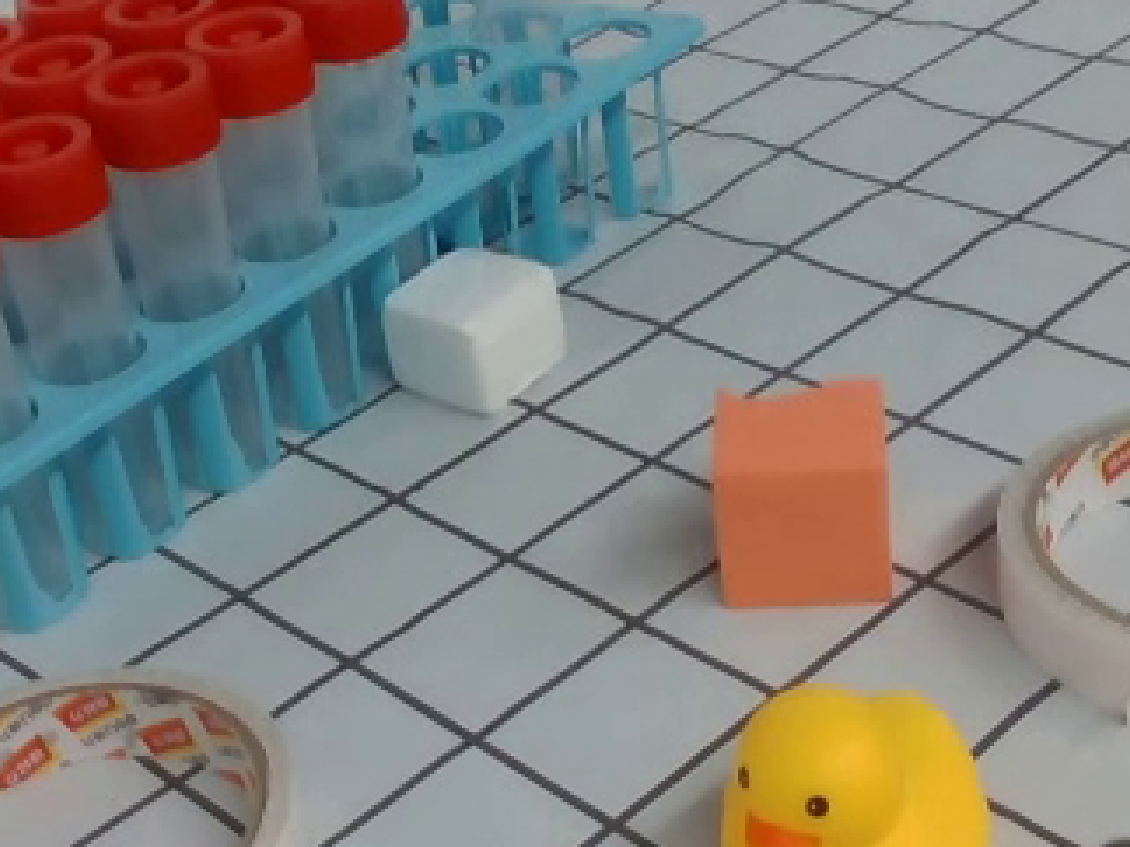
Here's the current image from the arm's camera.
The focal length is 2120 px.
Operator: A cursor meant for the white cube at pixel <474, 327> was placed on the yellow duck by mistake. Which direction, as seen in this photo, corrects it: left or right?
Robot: Left
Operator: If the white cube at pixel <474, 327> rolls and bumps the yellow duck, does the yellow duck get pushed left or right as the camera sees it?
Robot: Right
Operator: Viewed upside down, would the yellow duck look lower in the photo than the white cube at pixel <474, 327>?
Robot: No
